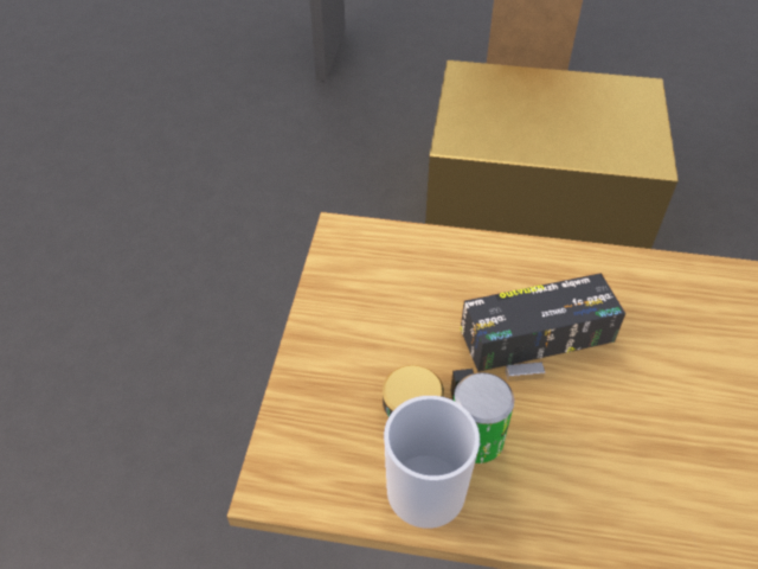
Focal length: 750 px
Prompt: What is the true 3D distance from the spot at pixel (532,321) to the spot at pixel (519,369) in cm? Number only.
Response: 7.1

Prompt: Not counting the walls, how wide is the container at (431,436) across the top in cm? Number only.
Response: 10.0

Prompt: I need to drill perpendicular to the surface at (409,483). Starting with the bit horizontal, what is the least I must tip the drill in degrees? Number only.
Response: 2

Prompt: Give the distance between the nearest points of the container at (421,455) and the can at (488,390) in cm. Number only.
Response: 1.1

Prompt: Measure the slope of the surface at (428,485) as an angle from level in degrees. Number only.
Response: 89

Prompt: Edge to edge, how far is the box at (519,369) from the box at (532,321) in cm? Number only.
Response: 0.9

